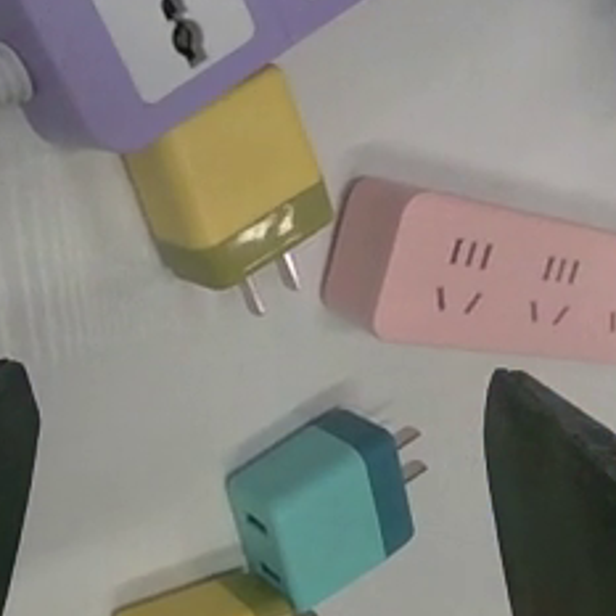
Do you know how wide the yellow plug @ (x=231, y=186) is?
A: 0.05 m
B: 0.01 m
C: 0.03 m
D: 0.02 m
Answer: A: 0.05 m
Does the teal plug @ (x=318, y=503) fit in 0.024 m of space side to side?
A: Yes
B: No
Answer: B: No
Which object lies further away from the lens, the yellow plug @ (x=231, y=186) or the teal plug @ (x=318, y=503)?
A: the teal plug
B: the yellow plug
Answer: A: the teal plug
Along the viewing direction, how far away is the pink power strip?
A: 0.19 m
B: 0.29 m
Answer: B: 0.29 m
